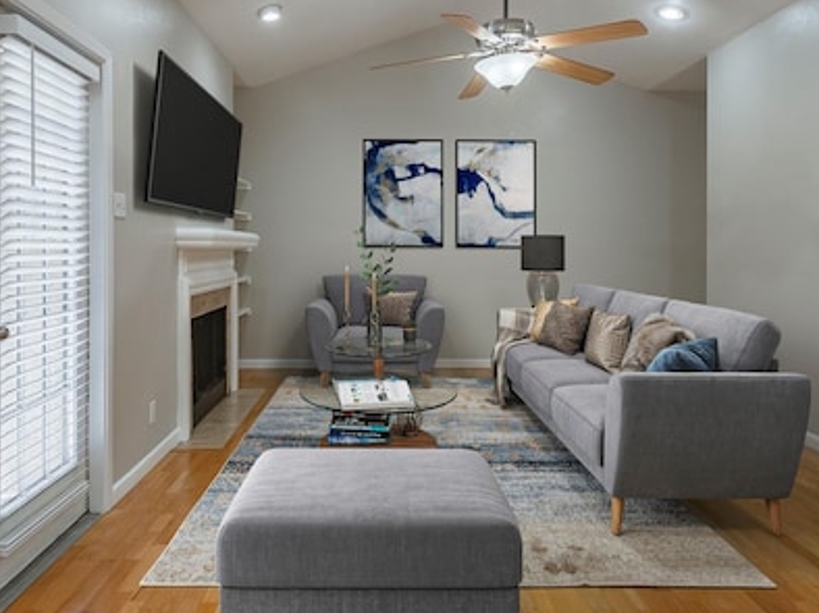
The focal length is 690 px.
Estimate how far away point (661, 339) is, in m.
3.38
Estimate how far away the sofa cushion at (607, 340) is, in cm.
391.4
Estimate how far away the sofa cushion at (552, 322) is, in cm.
475.4
